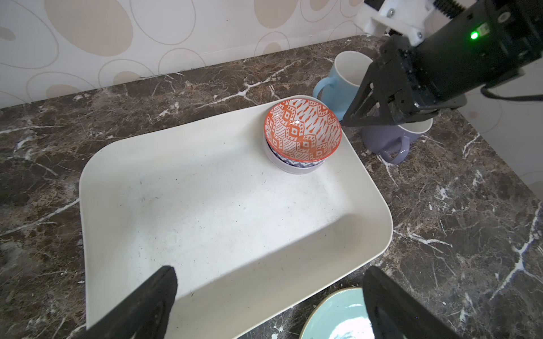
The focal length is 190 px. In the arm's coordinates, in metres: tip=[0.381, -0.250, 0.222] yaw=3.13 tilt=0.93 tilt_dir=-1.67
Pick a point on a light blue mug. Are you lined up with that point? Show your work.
Light blue mug: at (340, 85)
Where the gripper would land if it went straight down: (250, 274)
Gap right in the picture ~ 0.140 m
Gap up in the picture ~ 0.270 m
Picture right, in the arm's axes = (cos(yaw), sin(yaw)) = (cos(3.13), sin(3.13)) = (-1.000, 0.012)
Picture up, in the arm's axes = (-sin(yaw), cos(yaw)) = (-0.012, -1.000)
Move = gap right * picture right + gap up * picture up = 0.140 * (-1.000, 0.012) + 0.270 * (-0.012, -1.000) = (-0.143, -0.268) m
Target = tip + move = (0.381, -0.250) + (-0.143, -0.268) = (0.238, -0.518) m
Length of the move = sqrt((-0.143)**2 + (-0.268)**2) = 0.304 m
Lined up (within 0.02 m)? 0.304 >= 0.02, so no
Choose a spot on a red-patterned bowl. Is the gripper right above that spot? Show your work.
Red-patterned bowl: at (302, 127)
Where the gripper would land if it went straight down: (250, 274)
Gap right in the picture ~ 0.082 m
Gap up in the picture ~ 0.214 m
Picture right, in the arm's axes = (cos(yaw), sin(yaw)) = (cos(3.13), sin(3.13)) = (-1.000, 0.012)
Picture up, in the arm's axes = (-sin(yaw), cos(yaw)) = (-0.012, -1.000)
Move = gap right * picture right + gap up * picture up = 0.082 * (-1.000, 0.012) + 0.214 * (-0.012, -1.000) = (-0.085, -0.213) m
Target = tip + move = (0.381, -0.250) + (-0.085, -0.213) = (0.296, -0.463) m
Length of the move = sqrt((-0.085)**2 + (-0.213)**2) = 0.229 m
Lined up (within 0.02 m)? 0.229 >= 0.02, so no
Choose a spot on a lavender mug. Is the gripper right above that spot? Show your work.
Lavender mug: at (385, 140)
Where the gripper would land if it went straight down: (250, 274)
Gap right in the picture ~ 0.238 m
Gap up in the picture ~ 0.204 m
Picture right, in the arm's axes = (cos(yaw), sin(yaw)) = (cos(3.13), sin(3.13)) = (-1.000, 0.012)
Picture up, in the arm's axes = (-sin(yaw), cos(yaw)) = (-0.012, -1.000)
Move = gap right * picture right + gap up * picture up = 0.238 * (-1.000, 0.012) + 0.204 * (-0.012, -1.000) = (-0.240, -0.201) m
Target = tip + move = (0.381, -0.250) + (-0.240, -0.201) = (0.141, -0.451) m
Length of the move = sqrt((-0.240)**2 + (-0.201)**2) = 0.313 m
Lined up (within 0.02 m)? 0.313 >= 0.02, so no
